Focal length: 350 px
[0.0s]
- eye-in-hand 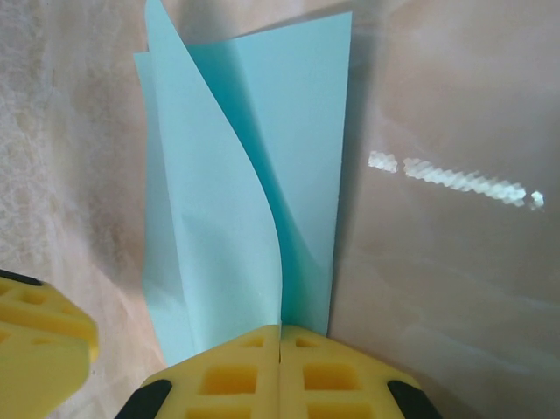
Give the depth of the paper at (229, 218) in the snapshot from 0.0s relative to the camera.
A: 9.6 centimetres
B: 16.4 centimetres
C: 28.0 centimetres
A
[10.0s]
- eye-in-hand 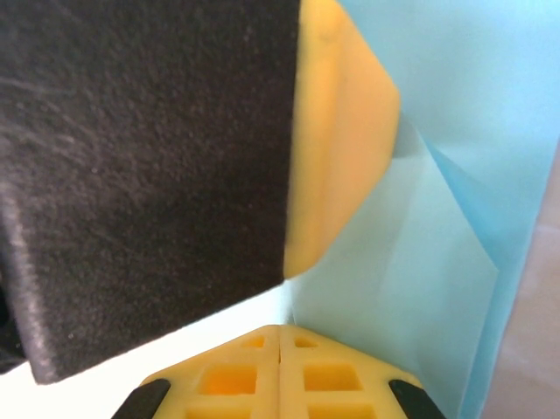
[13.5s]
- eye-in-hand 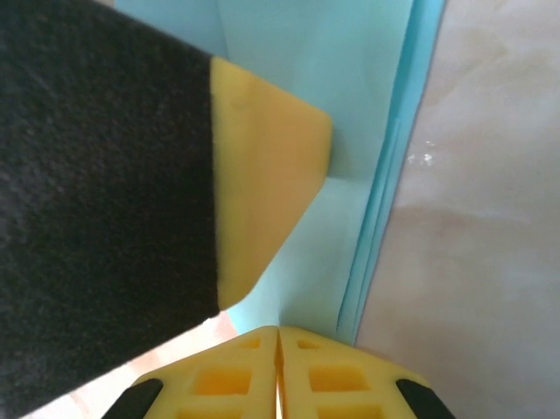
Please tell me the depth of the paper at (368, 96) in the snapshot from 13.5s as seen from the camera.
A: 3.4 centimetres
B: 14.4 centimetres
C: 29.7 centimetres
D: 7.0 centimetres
D
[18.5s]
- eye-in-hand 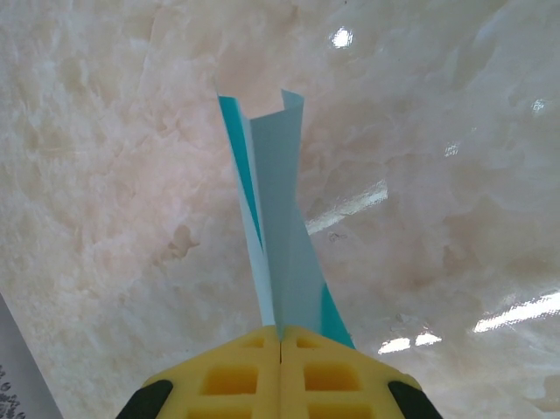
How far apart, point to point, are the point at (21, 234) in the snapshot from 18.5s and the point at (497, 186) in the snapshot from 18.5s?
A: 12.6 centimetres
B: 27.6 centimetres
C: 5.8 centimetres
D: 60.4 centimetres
D
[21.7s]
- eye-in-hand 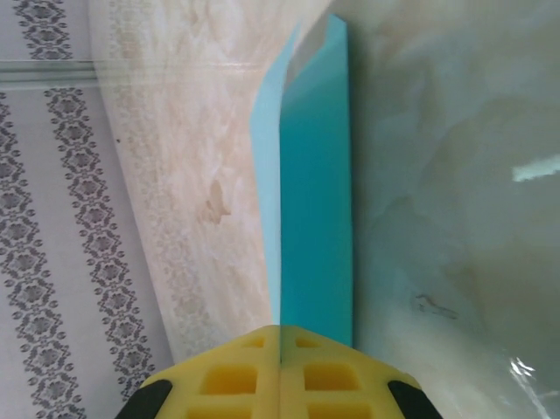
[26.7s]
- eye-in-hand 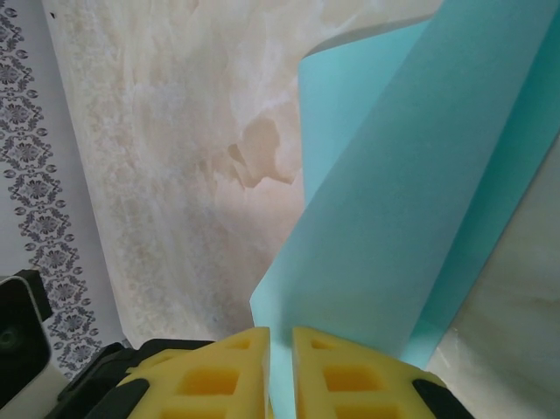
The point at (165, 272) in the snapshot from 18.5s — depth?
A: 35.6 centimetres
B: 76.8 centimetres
A
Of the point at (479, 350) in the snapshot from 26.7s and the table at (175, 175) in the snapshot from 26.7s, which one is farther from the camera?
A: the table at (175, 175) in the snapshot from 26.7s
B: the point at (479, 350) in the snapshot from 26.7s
A
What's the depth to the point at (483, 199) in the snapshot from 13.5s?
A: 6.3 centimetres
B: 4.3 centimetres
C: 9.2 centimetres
A
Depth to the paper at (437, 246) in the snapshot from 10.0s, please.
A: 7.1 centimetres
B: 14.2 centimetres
A
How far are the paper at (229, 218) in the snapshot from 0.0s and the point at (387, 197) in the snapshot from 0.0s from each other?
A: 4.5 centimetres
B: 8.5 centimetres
A
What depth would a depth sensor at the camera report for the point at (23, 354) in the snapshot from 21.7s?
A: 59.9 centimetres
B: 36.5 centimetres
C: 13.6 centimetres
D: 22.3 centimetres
A
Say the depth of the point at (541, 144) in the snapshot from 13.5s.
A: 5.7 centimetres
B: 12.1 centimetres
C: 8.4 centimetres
A
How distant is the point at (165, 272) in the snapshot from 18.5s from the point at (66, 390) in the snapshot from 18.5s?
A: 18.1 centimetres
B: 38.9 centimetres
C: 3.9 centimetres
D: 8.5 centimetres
B
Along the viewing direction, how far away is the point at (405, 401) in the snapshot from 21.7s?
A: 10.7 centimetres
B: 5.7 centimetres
B
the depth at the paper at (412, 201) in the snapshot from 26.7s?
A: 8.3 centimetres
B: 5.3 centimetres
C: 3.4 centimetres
A
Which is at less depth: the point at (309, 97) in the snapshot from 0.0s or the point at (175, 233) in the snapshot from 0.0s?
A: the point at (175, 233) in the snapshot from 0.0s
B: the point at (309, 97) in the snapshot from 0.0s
B
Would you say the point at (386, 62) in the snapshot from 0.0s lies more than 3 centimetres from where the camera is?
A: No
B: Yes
B
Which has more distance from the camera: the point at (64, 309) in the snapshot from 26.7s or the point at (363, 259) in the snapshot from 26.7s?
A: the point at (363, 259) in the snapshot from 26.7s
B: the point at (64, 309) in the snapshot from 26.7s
B
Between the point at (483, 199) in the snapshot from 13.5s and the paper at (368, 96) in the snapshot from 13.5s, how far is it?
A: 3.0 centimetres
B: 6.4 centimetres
A
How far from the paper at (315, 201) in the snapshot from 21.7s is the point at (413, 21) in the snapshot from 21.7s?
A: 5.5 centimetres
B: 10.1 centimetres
A
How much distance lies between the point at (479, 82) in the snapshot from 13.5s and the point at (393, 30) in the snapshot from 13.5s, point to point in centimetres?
1.9 centimetres.
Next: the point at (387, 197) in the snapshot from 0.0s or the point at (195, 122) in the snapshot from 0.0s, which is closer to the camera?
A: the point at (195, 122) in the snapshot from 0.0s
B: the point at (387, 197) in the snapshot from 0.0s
B
